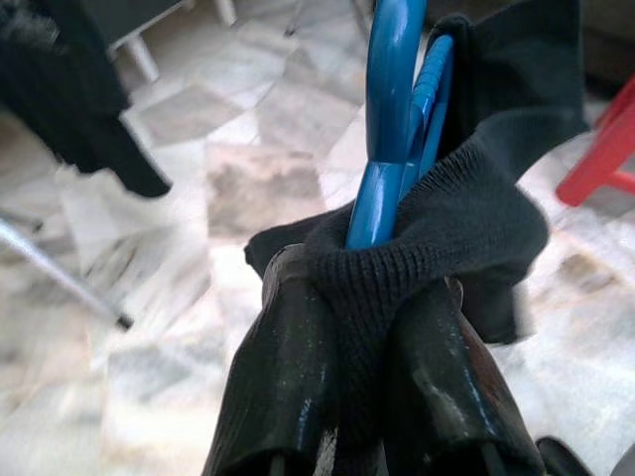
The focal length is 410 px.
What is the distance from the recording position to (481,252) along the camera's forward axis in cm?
8.1

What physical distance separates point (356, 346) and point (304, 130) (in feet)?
3.91

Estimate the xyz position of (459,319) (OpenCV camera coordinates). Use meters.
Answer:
(0.021, 0.013, 0.062)

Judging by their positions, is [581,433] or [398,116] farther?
[581,433]

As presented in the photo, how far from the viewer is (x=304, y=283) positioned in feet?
0.23

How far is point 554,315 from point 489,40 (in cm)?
84.0

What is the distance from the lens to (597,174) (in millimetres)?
939

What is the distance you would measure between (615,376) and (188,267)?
953 mm

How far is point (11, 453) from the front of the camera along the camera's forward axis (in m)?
0.80

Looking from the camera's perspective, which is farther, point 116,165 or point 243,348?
point 116,165

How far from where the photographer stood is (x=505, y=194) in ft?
0.32

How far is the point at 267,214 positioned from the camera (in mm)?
1049

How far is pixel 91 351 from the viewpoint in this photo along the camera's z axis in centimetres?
89.6

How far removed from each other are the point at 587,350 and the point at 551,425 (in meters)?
0.18

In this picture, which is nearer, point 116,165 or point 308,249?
point 308,249

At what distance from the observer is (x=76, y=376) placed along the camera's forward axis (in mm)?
869

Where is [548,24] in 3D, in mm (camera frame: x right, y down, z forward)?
(92, -87, 164)
